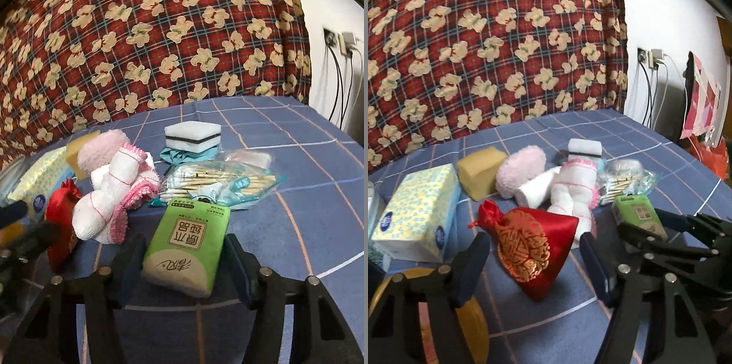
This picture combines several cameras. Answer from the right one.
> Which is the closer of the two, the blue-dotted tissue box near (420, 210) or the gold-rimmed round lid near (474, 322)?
gold-rimmed round lid
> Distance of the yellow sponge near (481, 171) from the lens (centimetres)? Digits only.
20.1
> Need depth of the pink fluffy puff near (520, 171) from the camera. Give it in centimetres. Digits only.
19.7
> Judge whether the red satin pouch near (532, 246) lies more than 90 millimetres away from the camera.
yes
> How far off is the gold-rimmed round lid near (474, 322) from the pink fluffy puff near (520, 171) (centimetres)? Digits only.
16.2
